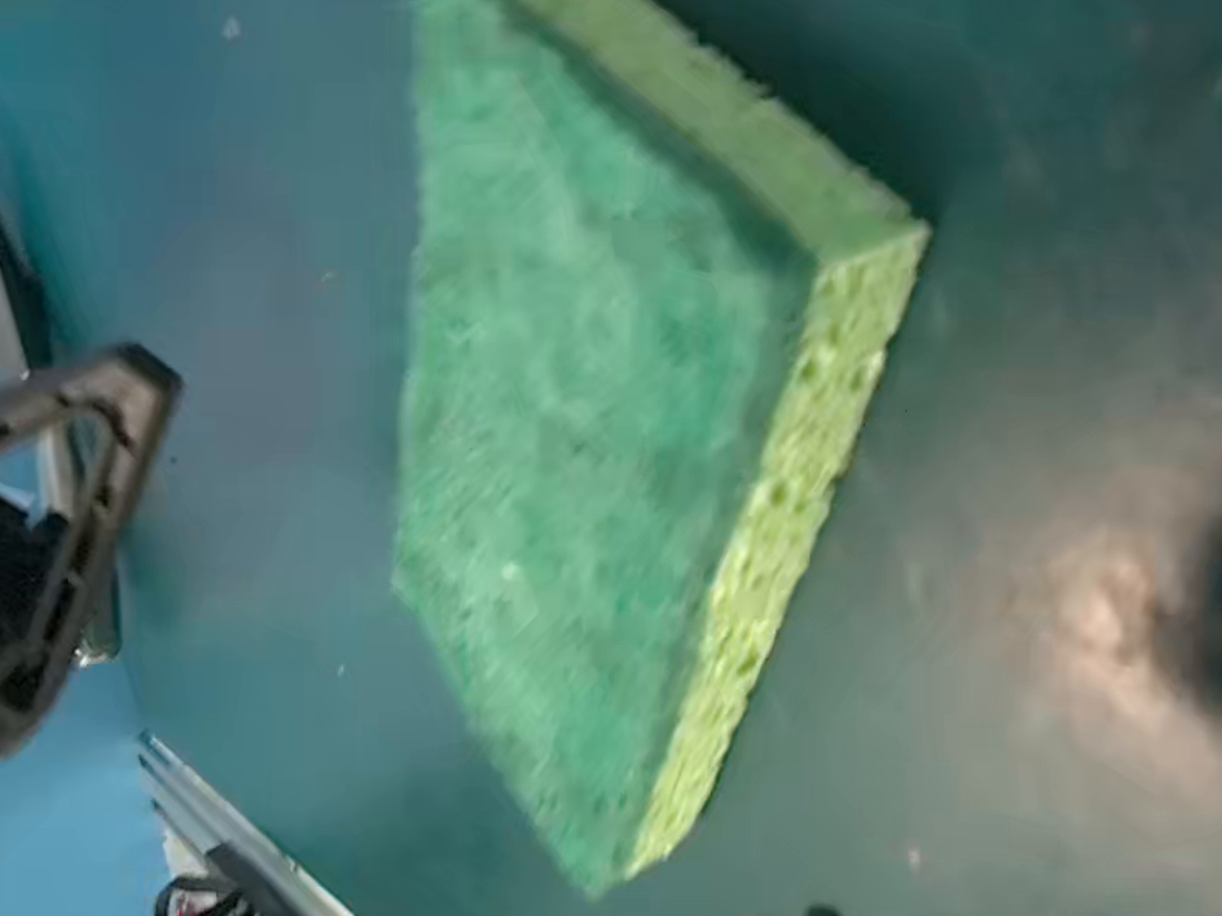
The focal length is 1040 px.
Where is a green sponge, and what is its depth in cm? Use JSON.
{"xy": [661, 277], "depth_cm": 11.4}
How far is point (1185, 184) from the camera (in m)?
0.09
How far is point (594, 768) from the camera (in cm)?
15.4
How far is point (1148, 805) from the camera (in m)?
0.11
